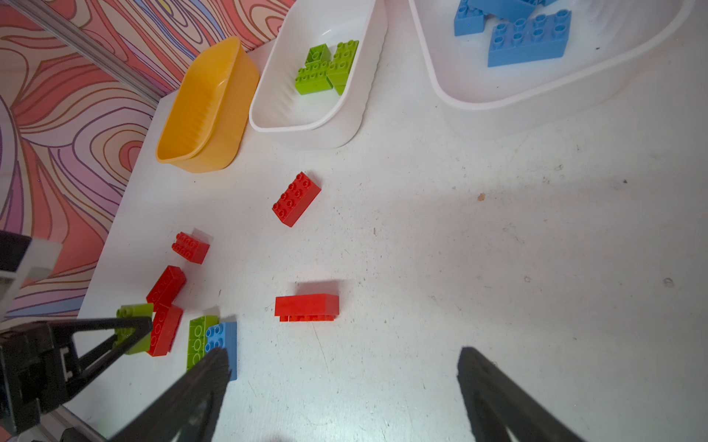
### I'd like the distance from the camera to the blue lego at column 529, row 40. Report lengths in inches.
around 9.5 in

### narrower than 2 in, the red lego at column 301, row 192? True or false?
true

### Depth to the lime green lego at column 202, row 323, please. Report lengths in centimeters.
around 33.2 cm

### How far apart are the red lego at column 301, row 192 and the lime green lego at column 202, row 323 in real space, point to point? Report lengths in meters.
around 0.210 m

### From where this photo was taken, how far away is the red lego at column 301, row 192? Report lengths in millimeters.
around 319 mm

